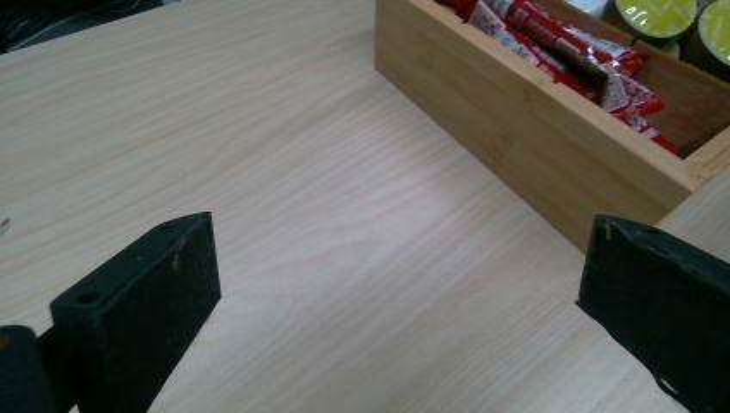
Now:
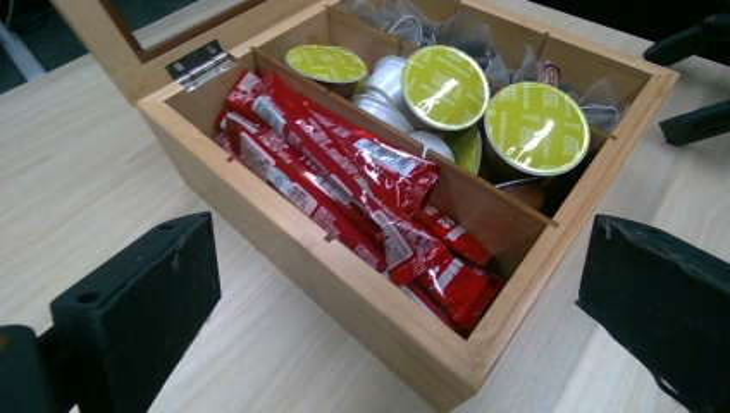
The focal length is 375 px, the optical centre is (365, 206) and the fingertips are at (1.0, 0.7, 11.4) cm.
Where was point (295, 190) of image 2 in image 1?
[520, 50]
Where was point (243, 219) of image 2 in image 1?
[450, 84]
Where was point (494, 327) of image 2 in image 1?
[708, 157]
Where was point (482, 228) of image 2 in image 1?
[670, 121]
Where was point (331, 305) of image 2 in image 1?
[518, 161]
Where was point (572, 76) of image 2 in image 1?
out of view
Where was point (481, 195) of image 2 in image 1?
[685, 82]
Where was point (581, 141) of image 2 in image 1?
out of view
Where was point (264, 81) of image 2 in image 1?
out of view
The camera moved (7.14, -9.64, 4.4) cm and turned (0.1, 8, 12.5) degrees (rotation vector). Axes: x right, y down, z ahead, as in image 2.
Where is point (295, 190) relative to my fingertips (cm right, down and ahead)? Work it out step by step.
Same point in image 1: (520, 50)
Lens distortion: small
Corrected for the turn = (520, 50) rotated by (-0.1, -8, -12.5) degrees = (427, 34)
Disparity in y = 34 - 190 = -156 px
Pixels from centre = 34 - 206 = -172 px
Depth = (focal length × move down - pixels from centre × move ahead) / disparity = (375 × (-9.64) - (-172) × 4.4) / (-156) = (-3615 - (-756.8)) / (-156) = -2858.2 / (-156) = 18.3 cm
Right of the camera = (x - centre x) × depth / focal length = (295 - 365) × 18.3 / 375 = -3.4 cm
Down from the camera = (y - centre y) × depth / focal length = (190 - 206) × 18.3 / 375 = -0.8 cm
From the fingertips = (right, down, depth) - fingertips = (-3.4, -0.8, 18.3) - (1.0, 0.7, 11.4) = (-4.4, -1.5, 6.9) cm
Is that point where the fingertips would close? no
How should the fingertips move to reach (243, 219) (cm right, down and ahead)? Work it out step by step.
Same point in image 1: (450, 84)
Lens distortion: small
Corrected for the turn = (450, 84) rotated by (-0.1, -8, -12.5) degrees = (369, 77)
Disparity in y = 77 - 219 = -142 px
Pixels from centre = 77 - 206 = -129 px
Depth = (focal length × move down - pixels from centre × move ahead) / disparity = (375 × (-9.64) - (-129) × 4.4) / (-142) = (-3615 - (-567.6)) / (-142) = -3047.4 / (-142) = 21.5 cm
Right of the camera = (x - centre x) × depth / focal length = (243 - 365) × 21.5 / 375 = -7.0 cm
Down from the camera = (y - centre y) × depth / focal length = (219 - 206) × 21.5 / 375 = 0.7 cm
From the fingertips = (right, down, depth) - fingertips = (-7.0, 0.7, 21.5) - (1.0, 0.7, 11.4) = (-8.0, 0.0, 10.1) cm
Is that point where the fingertips would close? no
